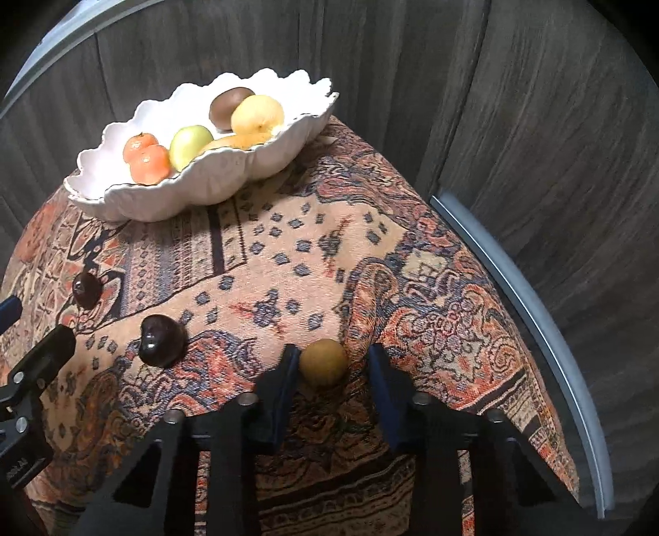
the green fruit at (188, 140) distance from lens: 171 mm
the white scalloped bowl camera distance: 123 mm
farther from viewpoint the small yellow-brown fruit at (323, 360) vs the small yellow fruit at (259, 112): the small yellow fruit
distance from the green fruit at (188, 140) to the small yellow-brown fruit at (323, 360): 211 mm
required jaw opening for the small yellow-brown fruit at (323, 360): 22 mm
